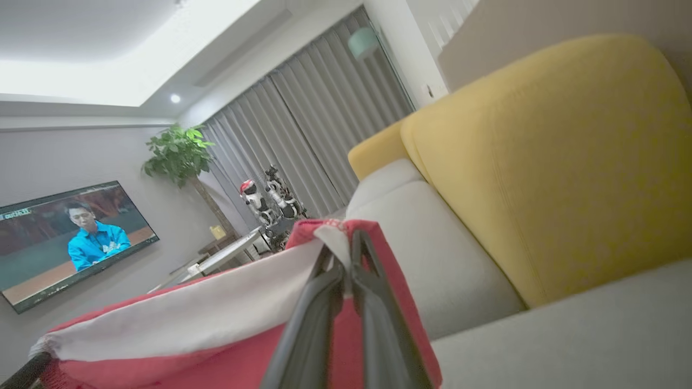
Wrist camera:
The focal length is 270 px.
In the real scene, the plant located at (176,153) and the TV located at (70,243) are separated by 1.5 m, point to point.
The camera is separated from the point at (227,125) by 3.8 m.
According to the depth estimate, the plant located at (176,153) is 3.1 m from the camera.
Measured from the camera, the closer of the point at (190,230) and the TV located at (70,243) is the TV located at (70,243).
